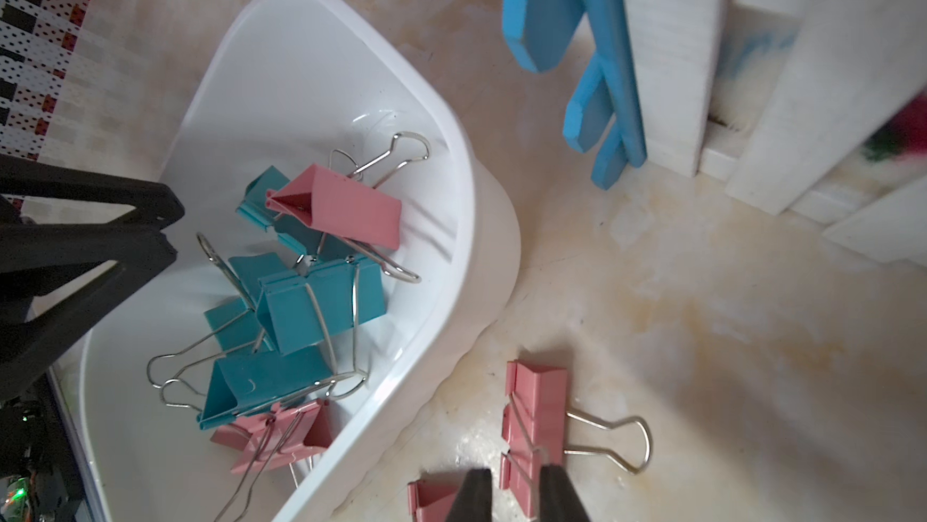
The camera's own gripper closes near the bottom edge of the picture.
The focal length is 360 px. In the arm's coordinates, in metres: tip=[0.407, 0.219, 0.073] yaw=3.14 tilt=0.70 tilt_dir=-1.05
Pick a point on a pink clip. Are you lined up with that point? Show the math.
Pink clip: at (536, 414)
Where the gripper would land if lowered vertically: (561, 447)
Gap right in the picture ≈ -0.007 m
Gap up in the picture ≈ 0.012 m
Picture right, in the arm's axes = (cos(yaw), sin(yaw)) = (cos(3.14), sin(3.14)) = (-1.000, 0.002)
Picture up, in the arm's axes = (-sin(yaw), cos(yaw)) = (-0.002, -1.000)
Move = gap right × picture right + gap up × picture up = -0.007 × (-1.000, 0.002) + 0.012 × (-0.002, -1.000) = (0.007, -0.012) m
Goal = tip + move = (0.407, 0.219) + (0.007, -0.012) = (0.414, 0.207) m
Distance to move = √(0.007² + (-0.012)²) = 0.014 m
Lined up (within 0.02 m)? 0.014 < 0.02, so yes
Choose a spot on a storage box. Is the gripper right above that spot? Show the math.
Storage box: at (467, 209)
Where the gripper would land if lowered vertically: (561, 447)
Gap right in the picture ≈ -0.012 m
Gap up in the picture ≈ 0.072 m
Picture right, in the arm's axes = (cos(yaw), sin(yaw)) = (cos(3.14), sin(3.14)) = (-1.000, 0.002)
Picture up, in the arm's axes = (-sin(yaw), cos(yaw)) = (-0.002, -1.000)
Move = gap right × picture right + gap up × picture up = -0.012 × (-1.000, 0.002) + 0.072 × (-0.002, -1.000) = (0.012, -0.072) m
Goal = tip + move = (0.407, 0.219) + (0.012, -0.072) = (0.419, 0.147) m
Distance to move = √(0.012² + (-0.072)²) = 0.073 m
Lined up (within 0.02 m)? 0.073 ≥ 0.02, so no
